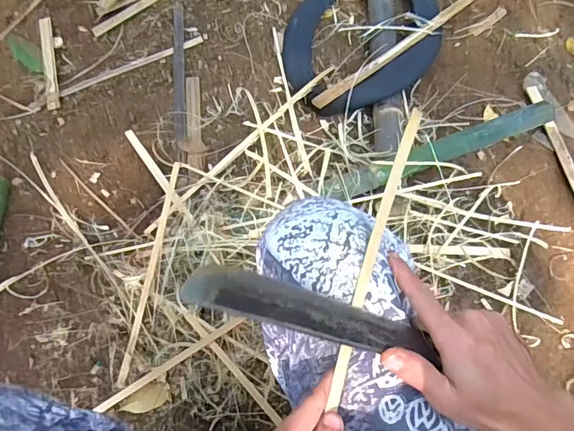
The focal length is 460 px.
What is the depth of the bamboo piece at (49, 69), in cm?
100.4
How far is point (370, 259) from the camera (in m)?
0.377
